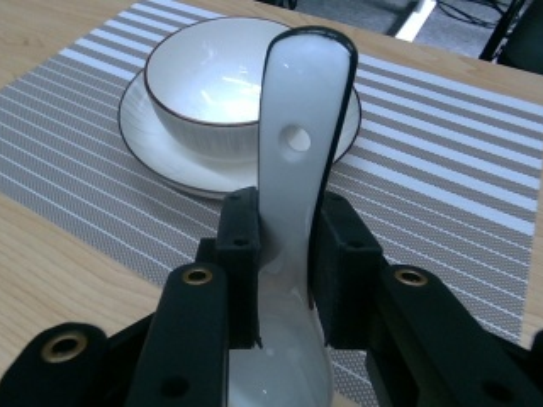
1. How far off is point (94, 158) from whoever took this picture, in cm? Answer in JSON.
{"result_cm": 27.9}
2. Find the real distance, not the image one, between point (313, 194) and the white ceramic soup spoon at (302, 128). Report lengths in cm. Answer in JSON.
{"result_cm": 1.6}
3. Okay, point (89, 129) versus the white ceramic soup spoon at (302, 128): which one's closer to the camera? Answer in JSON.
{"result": "white ceramic soup spoon at (302, 128)"}
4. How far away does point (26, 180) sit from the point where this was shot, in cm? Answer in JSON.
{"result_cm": 26.4}
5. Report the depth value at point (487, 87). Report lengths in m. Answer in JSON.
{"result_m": 0.354}
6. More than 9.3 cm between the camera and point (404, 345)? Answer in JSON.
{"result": false}
